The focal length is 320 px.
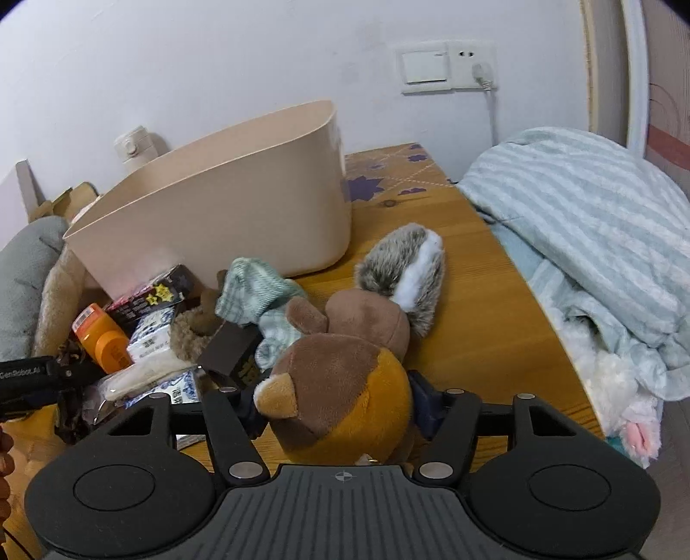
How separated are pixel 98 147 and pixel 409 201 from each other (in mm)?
585

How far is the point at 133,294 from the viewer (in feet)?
0.823

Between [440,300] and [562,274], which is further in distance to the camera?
[562,274]

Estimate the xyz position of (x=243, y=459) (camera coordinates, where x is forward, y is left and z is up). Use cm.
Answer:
(6.1, 2.1, -3.4)

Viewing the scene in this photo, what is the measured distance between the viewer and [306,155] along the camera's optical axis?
19.7 centimetres

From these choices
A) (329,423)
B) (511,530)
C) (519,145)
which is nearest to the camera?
(511,530)

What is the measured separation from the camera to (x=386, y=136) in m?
0.482

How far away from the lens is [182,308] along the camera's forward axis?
0.253 meters

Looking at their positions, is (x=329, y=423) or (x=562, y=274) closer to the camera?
(x=329, y=423)

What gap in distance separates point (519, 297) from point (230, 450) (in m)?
0.211

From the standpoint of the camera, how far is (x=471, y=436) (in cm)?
6.9

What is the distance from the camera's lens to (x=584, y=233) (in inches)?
9.42

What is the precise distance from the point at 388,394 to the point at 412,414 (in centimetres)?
1.3

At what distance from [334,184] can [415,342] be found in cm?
12.8

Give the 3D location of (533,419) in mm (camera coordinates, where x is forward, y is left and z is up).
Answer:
(77, -55, -34)

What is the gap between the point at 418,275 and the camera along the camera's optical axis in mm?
164

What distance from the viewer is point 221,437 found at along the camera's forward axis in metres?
0.069

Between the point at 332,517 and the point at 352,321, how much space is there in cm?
10.8

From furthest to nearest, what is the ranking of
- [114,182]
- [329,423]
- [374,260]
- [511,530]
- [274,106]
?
[114,182]
[274,106]
[374,260]
[329,423]
[511,530]

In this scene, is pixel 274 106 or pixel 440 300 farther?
pixel 274 106

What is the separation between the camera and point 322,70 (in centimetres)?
40.3

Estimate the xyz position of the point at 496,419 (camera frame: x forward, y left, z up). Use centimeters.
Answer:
(8.4, -4.6, -3.5)

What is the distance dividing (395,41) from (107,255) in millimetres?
484
